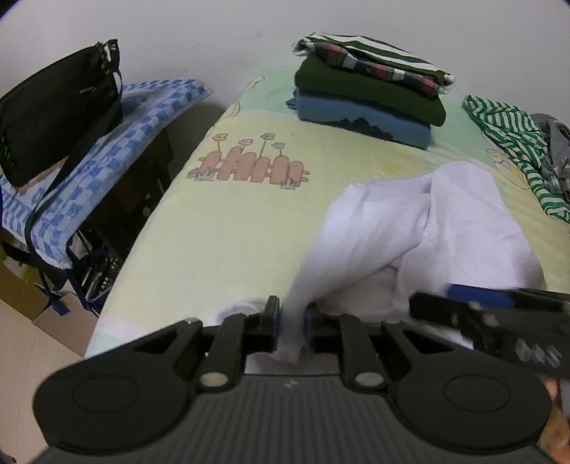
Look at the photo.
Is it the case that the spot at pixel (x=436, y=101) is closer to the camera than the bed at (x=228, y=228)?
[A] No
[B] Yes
A
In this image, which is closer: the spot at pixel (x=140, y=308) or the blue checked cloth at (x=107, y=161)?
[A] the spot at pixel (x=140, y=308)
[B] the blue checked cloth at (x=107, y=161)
A
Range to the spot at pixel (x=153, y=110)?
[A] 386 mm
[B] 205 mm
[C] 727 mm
A
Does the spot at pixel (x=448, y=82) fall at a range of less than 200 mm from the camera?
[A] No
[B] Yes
A
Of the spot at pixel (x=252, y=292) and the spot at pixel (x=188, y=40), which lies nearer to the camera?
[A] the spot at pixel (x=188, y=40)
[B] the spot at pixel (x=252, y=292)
B
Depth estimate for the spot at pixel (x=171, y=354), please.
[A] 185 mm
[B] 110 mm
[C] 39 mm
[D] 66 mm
D
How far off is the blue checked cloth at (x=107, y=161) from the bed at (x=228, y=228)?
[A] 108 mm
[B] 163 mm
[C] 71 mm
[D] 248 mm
D
